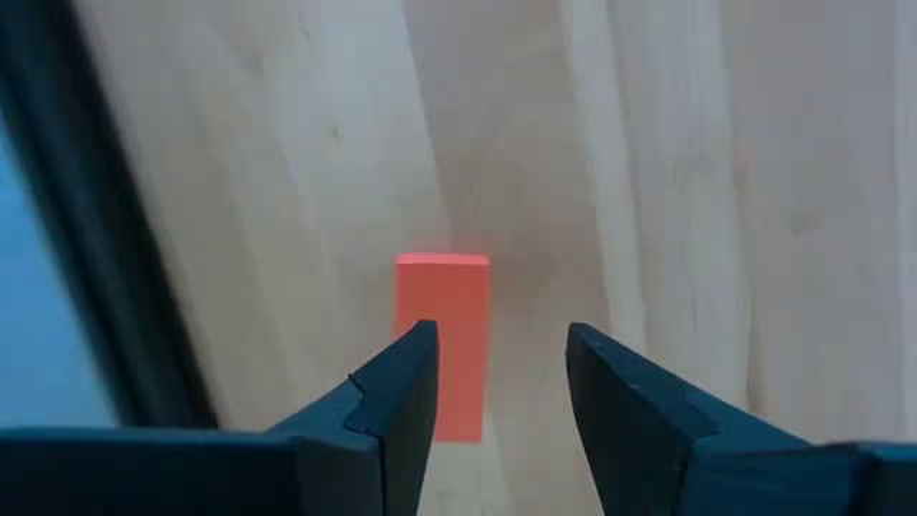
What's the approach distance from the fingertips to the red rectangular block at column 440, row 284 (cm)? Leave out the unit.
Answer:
3.4
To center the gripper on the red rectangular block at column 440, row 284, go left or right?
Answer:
left
